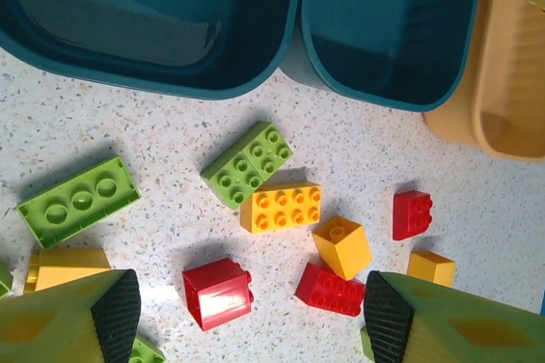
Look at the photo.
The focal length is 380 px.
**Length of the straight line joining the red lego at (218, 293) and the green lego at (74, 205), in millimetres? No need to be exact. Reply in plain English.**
111 mm or so.

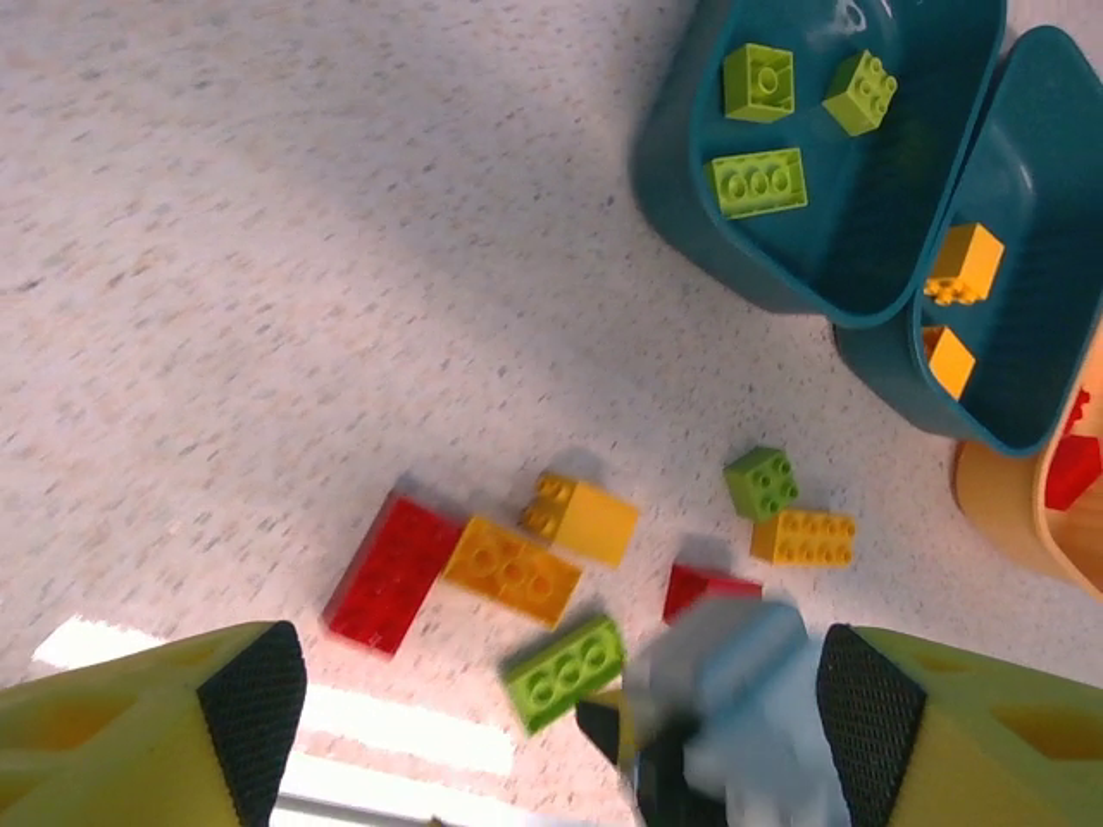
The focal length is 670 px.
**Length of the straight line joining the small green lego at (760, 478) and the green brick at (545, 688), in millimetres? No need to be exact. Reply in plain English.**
159 mm or so.

